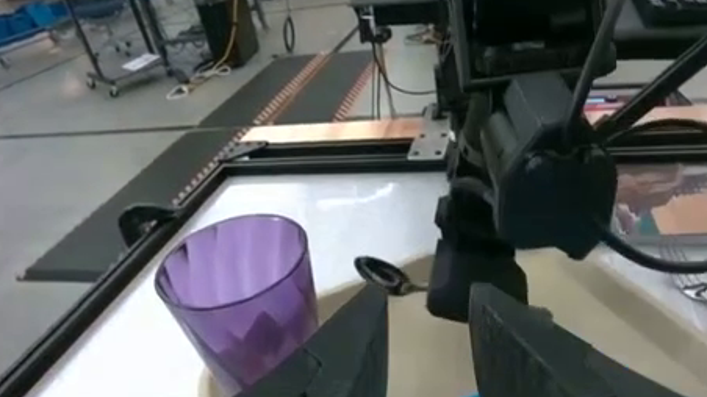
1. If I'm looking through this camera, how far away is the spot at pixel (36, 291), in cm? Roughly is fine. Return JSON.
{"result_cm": 206}
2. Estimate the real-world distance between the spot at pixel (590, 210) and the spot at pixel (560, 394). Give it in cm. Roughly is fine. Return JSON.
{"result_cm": 18}
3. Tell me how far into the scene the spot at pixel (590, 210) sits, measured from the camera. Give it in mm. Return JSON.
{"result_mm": 220}
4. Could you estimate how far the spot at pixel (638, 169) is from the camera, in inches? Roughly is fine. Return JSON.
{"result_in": 23}
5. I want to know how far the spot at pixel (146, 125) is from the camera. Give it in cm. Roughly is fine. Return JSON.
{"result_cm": 350}
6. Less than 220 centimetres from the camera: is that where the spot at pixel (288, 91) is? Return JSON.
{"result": false}
